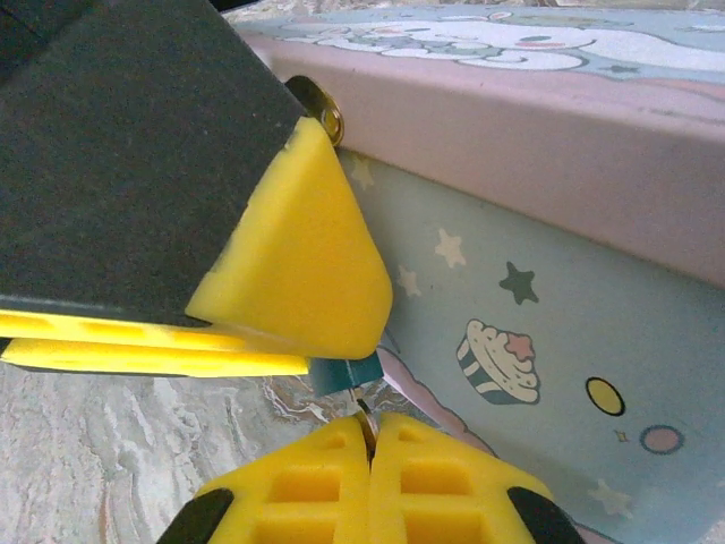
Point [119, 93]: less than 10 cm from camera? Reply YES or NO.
YES
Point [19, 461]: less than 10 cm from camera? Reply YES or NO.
NO
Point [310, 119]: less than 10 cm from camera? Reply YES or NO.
YES
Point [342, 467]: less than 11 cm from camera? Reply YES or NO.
YES
